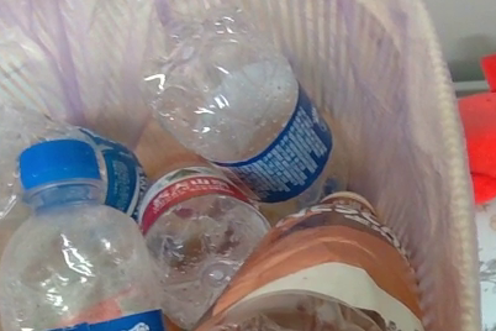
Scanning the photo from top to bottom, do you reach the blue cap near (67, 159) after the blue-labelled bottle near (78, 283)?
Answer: no
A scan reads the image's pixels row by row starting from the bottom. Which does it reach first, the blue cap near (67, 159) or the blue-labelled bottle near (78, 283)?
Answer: the blue-labelled bottle
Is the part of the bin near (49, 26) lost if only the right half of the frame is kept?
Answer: yes
